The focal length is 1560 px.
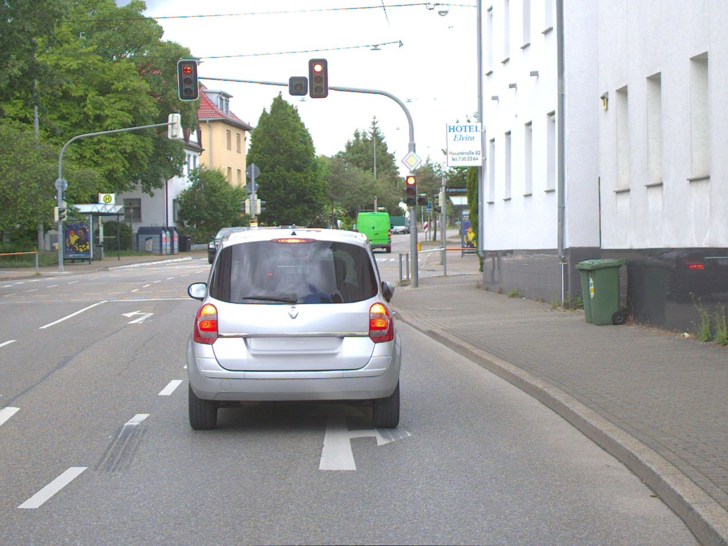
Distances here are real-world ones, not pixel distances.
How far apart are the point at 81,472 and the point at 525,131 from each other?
2329 cm

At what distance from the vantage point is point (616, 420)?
12085 mm

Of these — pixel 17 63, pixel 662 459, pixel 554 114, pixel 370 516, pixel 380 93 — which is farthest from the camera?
pixel 17 63

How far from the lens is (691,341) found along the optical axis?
764 inches

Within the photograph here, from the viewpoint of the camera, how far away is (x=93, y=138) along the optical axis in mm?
65982

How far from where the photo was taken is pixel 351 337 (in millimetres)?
11486

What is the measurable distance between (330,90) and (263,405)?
99.5 feet

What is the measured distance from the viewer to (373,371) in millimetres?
11475

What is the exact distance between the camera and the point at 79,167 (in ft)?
227

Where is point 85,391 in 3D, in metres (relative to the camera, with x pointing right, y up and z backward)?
(-2.77, -1.17, -15.52)

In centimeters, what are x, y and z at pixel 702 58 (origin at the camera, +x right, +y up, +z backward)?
(416, 262, -1915)

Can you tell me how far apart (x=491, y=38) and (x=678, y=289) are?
16885 millimetres

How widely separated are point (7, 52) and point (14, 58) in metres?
0.46

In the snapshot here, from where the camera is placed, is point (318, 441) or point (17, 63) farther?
point (17, 63)

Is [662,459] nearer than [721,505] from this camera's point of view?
No

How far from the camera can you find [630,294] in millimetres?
22374

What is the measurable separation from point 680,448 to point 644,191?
12217 mm

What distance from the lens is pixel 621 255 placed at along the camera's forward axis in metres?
23.8

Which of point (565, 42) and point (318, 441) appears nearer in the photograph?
point (318, 441)

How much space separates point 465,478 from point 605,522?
5.28 ft

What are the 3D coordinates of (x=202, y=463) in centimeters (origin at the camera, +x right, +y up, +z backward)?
(-110, -128, -1054)

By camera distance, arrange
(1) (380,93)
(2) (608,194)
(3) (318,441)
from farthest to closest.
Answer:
1. (1) (380,93)
2. (2) (608,194)
3. (3) (318,441)

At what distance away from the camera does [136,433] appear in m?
12.2
